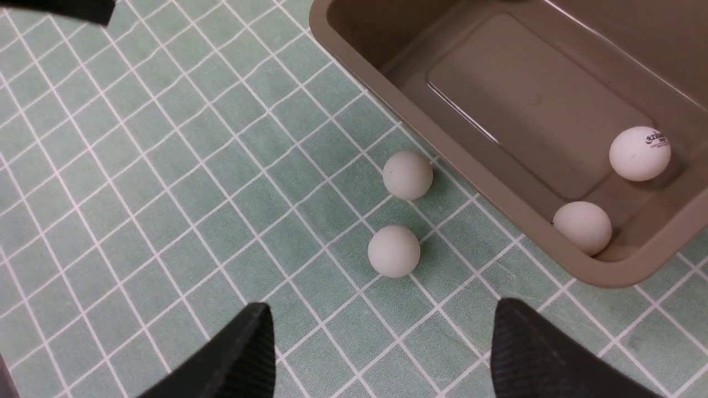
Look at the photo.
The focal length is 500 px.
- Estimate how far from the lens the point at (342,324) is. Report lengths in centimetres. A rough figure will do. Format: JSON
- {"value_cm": 39}
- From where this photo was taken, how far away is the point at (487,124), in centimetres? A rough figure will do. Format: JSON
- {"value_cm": 41}
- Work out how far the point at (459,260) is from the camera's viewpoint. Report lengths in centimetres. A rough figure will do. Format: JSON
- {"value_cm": 38}
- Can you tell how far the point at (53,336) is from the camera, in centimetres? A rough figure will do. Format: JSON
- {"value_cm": 44}
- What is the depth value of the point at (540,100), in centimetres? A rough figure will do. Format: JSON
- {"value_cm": 41}
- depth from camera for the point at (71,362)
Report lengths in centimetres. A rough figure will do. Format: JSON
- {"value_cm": 42}
